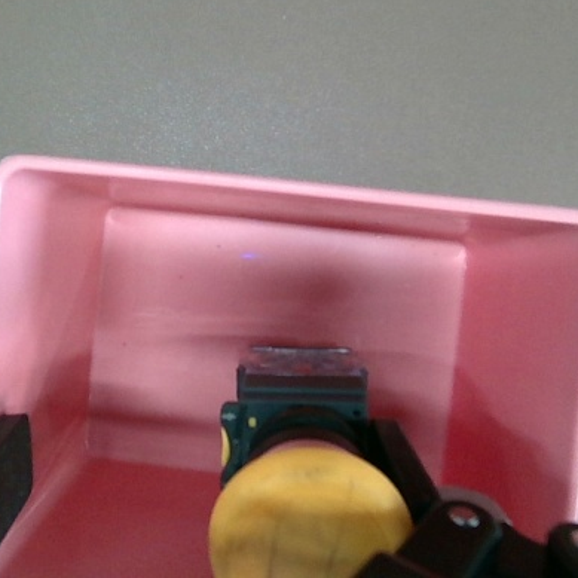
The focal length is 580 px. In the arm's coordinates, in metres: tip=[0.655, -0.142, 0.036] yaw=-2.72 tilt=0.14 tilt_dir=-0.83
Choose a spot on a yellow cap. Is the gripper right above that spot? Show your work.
Yellow cap: pixel (306, 511)
Going straight down, the gripper lands at: (216, 395)
Gap right in the picture ≈ 0.025 m
Gap up in the picture ≈ 0.003 m
Picture right, in the arm's axes = (cos(yaw), sin(yaw)) = (cos(-2.72), sin(-2.72)) = (-0.912, -0.409)
Picture up, in the arm's axes = (-sin(yaw), cos(yaw)) = (0.409, -0.912)
Move = gap right * picture right + gap up * picture up = 0.025 * (-0.912, -0.409) + 0.003 * (0.409, -0.912) = (-0.022, -0.013) m
Goal = tip + move = (0.655, -0.142) + (-0.022, -0.013) = (0.633, -0.155) m
Distance to move = sqrt((-0.022)^2 + (-0.013)^2) = 0.026 m
Lined up (within 0.02 m)? 0.026 >= 0.02, so no
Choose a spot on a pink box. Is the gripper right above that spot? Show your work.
Pink box: pixel (131, 280)
Going straight down, the gripper lands at: (216, 395)
Gap right in the picture ≈ -0.029 m
Gap up in the picture ≈ 0.041 m
Picture right, in the arm's axes = (cos(yaw), sin(yaw)) = (cos(-2.72), sin(-2.72)) = (-0.912, -0.409)
Picture up, in the arm's axes = (-sin(yaw), cos(yaw)) = (0.409, -0.912)
Move = gap right * picture right + gap up * picture up = -0.029 * (-0.912, -0.409) + 0.041 * (0.409, -0.912) = (0.043, -0.026) m
Goal = tip + move = (0.655, -0.142) + (0.043, -0.026) = (0.698, -0.168) m
Distance to move = sqrt(0.043^2 + (-0.026)^2) = 0.050 m
Lined up (within 0.02 m)? 0.050 >= 0.02, so no
